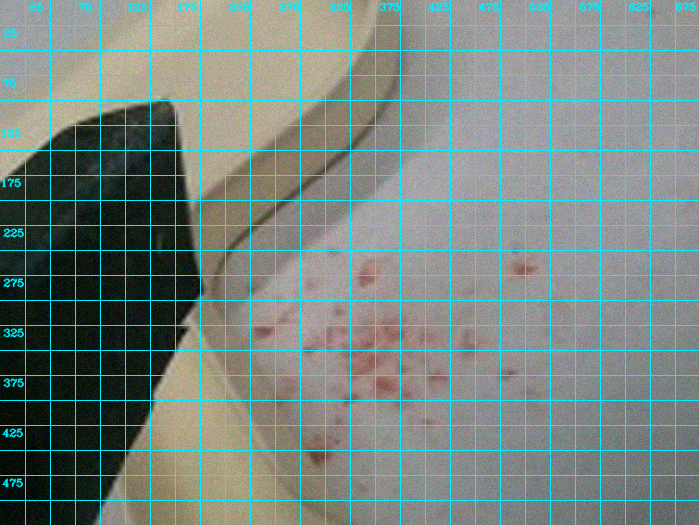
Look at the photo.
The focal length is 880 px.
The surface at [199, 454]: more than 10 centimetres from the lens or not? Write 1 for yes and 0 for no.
1
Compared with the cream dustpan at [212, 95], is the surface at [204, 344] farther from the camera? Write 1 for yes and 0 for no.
0
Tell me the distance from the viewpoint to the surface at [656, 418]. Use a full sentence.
The image puts the surface at [656, 418] at a depth of 14.1 centimetres.
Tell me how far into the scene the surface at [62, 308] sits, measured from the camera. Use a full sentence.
From the viewpoint of this photo, the surface at [62, 308] is 8.1 centimetres away.
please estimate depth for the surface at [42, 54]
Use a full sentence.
The depth of the surface at [42, 54] is 27.0 centimetres.
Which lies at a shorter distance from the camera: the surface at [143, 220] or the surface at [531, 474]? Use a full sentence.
Checking the surface at [143, 220] against the surface at [531, 474], the one with less depth is the surface at [143, 220].
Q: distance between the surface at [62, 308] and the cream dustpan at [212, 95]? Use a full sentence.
Taking depth into account, the surface at [62, 308] and the cream dustpan at [212, 95] are 15.3 centimetres apart.
